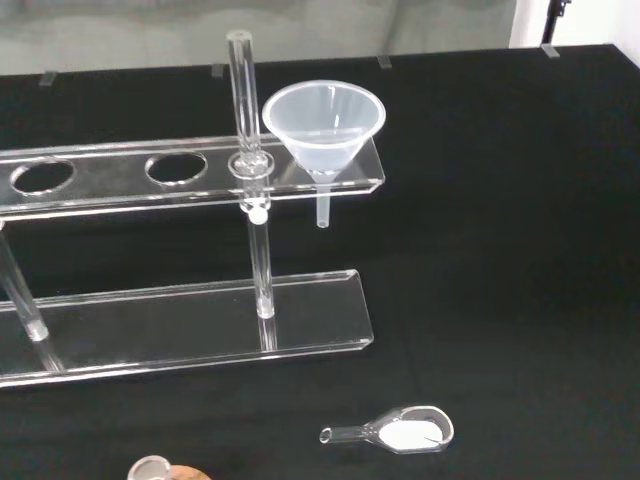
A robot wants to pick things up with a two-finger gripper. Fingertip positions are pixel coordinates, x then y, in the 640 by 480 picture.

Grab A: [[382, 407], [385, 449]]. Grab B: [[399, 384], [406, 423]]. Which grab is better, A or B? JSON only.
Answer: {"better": "A", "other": "finger_hits_object"}

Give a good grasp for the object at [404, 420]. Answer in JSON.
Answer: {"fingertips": [[357, 430], [462, 433]]}

